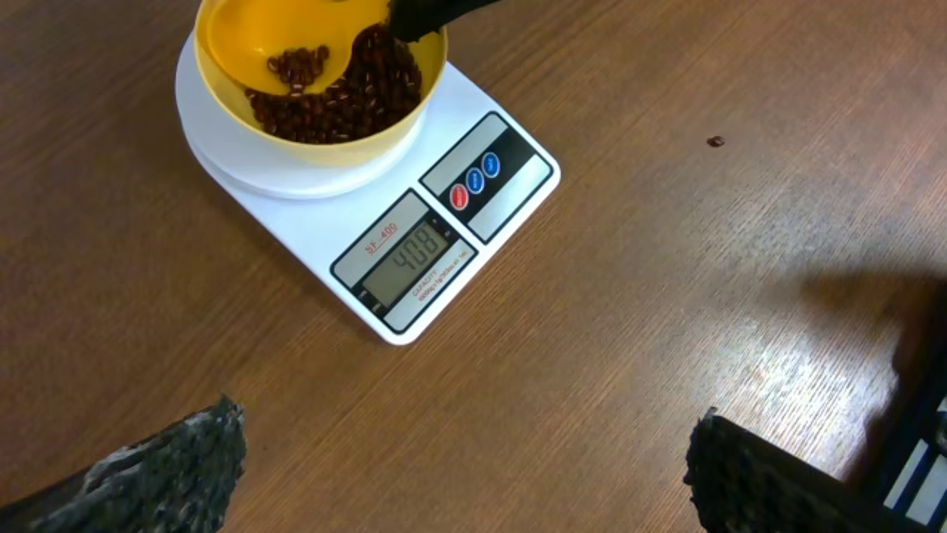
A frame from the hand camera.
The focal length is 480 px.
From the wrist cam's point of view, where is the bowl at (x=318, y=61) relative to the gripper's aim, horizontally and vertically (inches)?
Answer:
3.2 in to the left, 2.3 in up
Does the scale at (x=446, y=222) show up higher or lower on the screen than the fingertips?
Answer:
higher
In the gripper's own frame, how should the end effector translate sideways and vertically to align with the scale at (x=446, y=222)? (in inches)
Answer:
0.6 in to the left, 1.2 in down
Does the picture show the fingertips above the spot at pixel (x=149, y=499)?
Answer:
yes
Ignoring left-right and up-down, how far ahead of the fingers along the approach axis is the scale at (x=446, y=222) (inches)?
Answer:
7.7 in
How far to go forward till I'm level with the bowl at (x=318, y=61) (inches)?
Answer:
8.0 in
